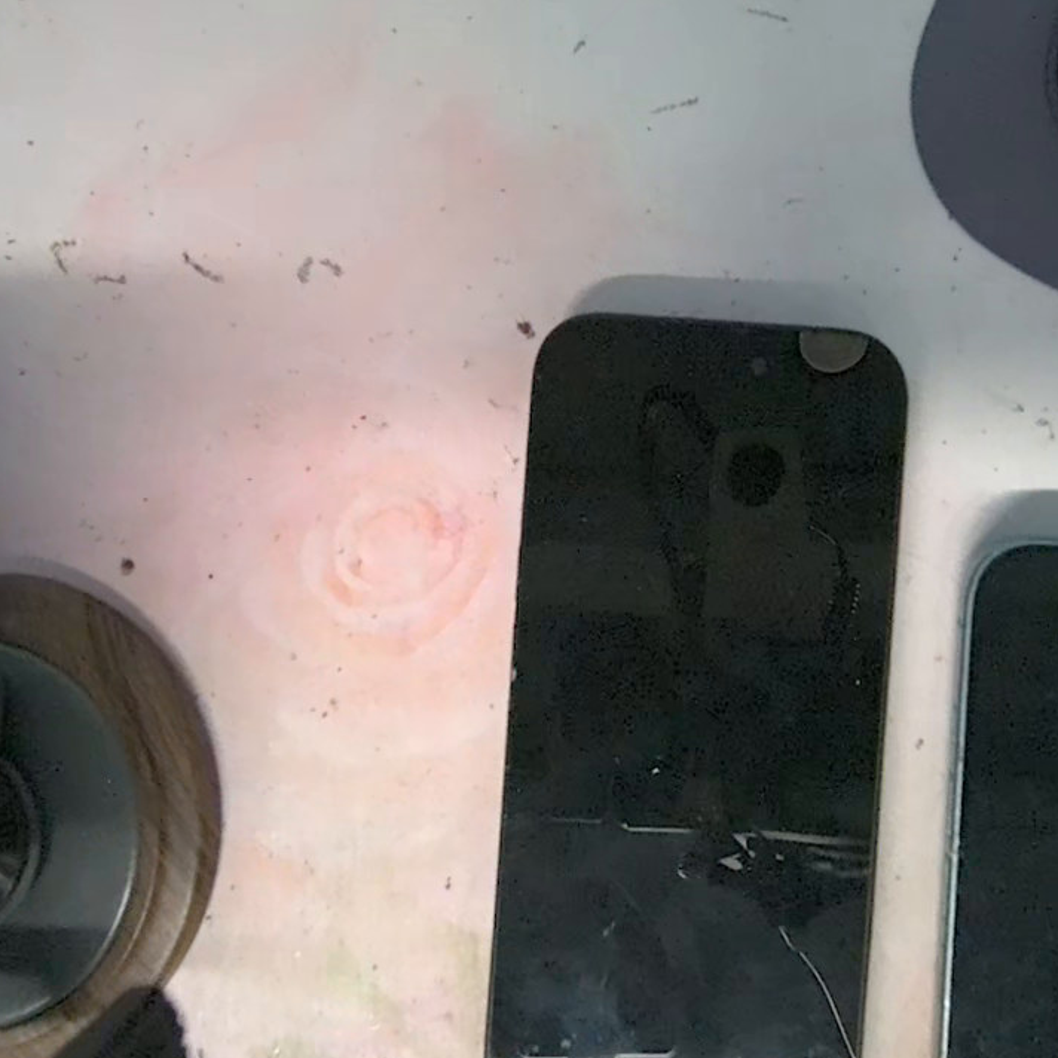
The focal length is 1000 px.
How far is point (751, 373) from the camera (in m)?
0.194
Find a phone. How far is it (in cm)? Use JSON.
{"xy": [709, 510], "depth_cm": 19.4}
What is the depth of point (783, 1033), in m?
0.190
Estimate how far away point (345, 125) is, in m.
0.209
